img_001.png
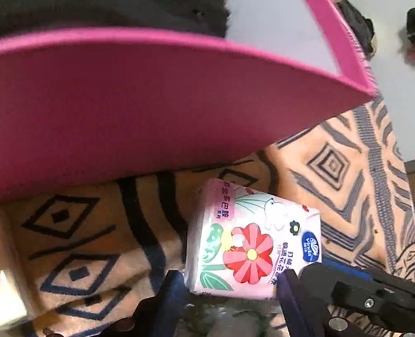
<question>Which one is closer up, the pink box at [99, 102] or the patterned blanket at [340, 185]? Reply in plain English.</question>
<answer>Should be the pink box.</answer>
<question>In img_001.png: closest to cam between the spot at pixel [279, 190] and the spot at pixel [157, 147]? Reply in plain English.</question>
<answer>I'd say the spot at pixel [157, 147].</answer>
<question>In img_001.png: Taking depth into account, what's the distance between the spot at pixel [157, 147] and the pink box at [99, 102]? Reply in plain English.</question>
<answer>Roughly 45 millimetres.</answer>
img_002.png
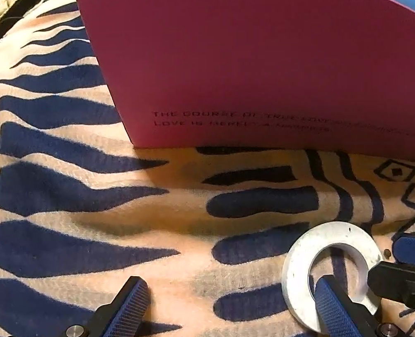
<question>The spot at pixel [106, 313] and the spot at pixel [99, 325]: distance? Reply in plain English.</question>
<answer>Around 7 millimetres, point to point.</answer>
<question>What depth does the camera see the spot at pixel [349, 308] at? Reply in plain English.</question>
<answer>Depth: 71 millimetres.</answer>
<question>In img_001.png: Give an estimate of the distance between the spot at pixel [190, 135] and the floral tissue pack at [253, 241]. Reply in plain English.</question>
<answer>59 millimetres</answer>
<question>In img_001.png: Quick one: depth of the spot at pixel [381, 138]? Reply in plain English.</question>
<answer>Roughly 319 millimetres from the viewpoint.</answer>
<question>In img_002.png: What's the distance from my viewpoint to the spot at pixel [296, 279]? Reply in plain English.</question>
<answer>It's 103 millimetres away.</answer>
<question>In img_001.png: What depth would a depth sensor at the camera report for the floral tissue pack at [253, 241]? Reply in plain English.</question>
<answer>That's 116 millimetres.</answer>
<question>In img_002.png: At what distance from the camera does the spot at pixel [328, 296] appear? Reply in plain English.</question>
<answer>I'd say 86 millimetres.</answer>
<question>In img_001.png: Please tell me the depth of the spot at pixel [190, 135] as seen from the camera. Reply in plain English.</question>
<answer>Looks like 92 millimetres.</answer>
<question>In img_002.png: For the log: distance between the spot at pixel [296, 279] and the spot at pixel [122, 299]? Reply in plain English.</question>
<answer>It's about 76 millimetres.</answer>
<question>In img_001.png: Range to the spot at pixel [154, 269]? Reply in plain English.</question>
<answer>The camera is 119 millimetres from the spot at pixel [154, 269].</answer>
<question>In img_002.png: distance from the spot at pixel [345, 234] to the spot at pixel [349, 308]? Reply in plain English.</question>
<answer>Roughly 48 millimetres in a straight line.</answer>
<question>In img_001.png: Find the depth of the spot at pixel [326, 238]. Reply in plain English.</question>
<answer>That's 195 millimetres.</answer>
